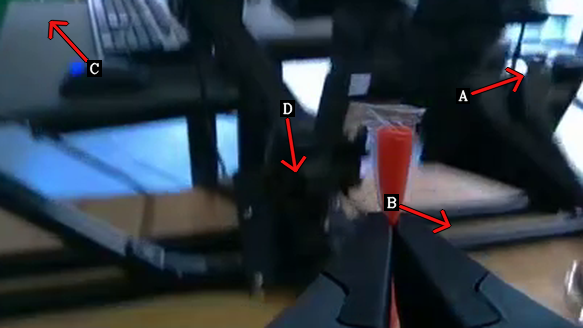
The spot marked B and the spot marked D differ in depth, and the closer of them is the spot marked D.
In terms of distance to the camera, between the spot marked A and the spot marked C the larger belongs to the spot marked C.
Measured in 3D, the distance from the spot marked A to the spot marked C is ninety-eight centimetres.
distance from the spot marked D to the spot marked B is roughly twenty-three centimetres
